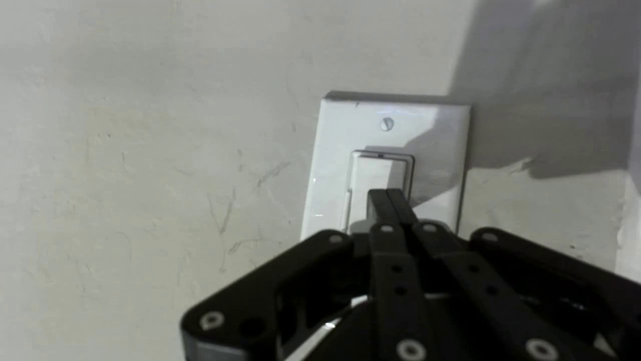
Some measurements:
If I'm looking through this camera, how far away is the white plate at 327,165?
204 millimetres
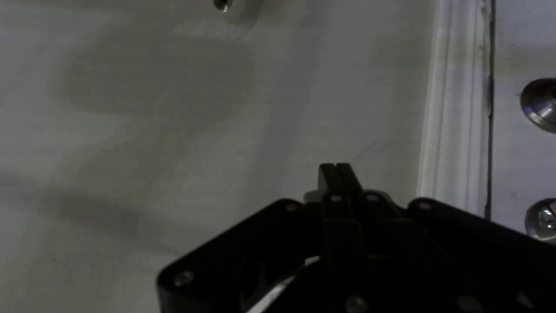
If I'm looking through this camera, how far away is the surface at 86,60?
422 millimetres
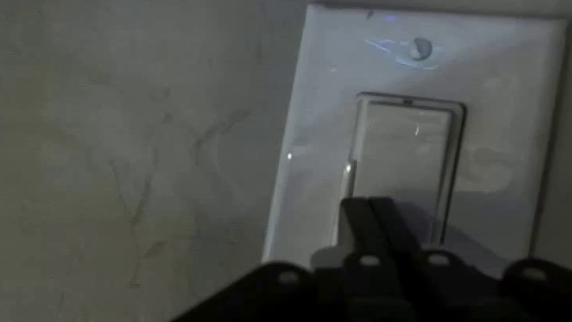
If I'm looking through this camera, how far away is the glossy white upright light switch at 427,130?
179 millimetres
